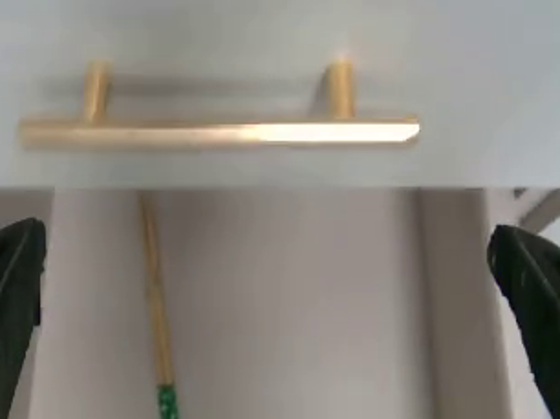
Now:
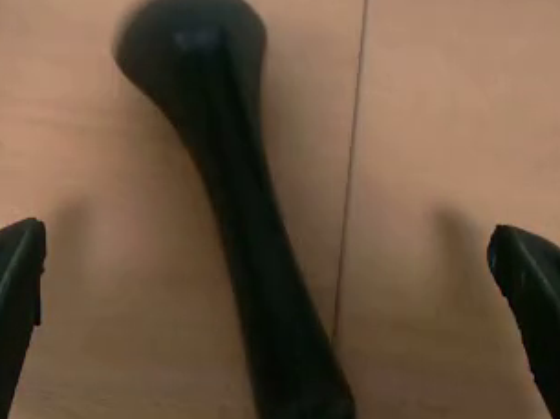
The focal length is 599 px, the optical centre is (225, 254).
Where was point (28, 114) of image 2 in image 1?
out of view
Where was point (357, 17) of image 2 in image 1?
out of view
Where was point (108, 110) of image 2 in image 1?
out of view
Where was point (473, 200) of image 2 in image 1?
out of view
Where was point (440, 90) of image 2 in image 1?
out of view
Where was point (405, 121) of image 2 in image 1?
out of view
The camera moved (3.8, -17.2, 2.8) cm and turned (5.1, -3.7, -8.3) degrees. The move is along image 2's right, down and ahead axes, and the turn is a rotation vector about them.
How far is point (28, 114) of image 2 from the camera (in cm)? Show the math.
In image 1: out of view, so can't triangulate
Estimated depth ~ 18.5 cm
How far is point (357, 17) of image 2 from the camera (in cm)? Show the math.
In image 1: out of view, so can't triangulate
Estimated depth ~ 19.5 cm
